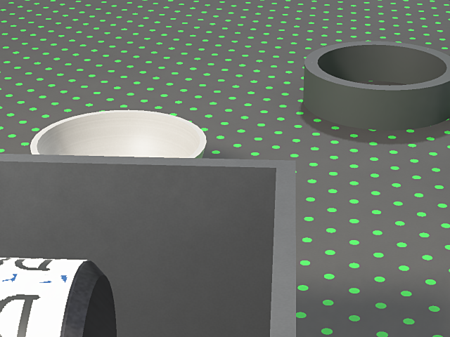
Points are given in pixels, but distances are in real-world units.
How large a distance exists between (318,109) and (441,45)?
16.7 centimetres

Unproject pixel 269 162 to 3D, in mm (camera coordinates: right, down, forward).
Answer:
(15, -2, 358)

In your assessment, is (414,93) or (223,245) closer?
(223,245)

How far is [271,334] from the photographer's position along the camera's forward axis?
0.261 metres

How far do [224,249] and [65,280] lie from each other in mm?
97

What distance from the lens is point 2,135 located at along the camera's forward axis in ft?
1.895

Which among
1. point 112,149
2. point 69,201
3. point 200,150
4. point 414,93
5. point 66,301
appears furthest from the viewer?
point 414,93

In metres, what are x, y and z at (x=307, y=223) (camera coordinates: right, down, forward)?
(0.038, 0.025, 0.480)

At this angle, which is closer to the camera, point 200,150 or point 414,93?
point 200,150

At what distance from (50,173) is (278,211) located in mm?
86

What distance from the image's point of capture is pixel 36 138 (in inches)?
19.48

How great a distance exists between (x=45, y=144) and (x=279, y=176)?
0.186 meters

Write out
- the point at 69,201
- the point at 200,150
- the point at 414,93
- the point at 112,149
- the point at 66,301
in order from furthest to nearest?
the point at 414,93, the point at 112,149, the point at 200,150, the point at 69,201, the point at 66,301

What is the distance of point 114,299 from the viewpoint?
1.246ft

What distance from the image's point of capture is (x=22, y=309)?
10.72 inches

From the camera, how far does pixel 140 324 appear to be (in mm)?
384

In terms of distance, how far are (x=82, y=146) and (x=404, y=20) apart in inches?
13.82

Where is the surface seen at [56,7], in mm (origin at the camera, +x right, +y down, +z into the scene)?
(-133, -127, 821)

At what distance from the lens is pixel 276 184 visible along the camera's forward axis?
0.342m

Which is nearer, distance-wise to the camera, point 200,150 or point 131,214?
point 131,214

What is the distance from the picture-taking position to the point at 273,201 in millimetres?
360

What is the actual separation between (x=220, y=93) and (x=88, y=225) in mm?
283

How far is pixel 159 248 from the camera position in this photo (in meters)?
0.370
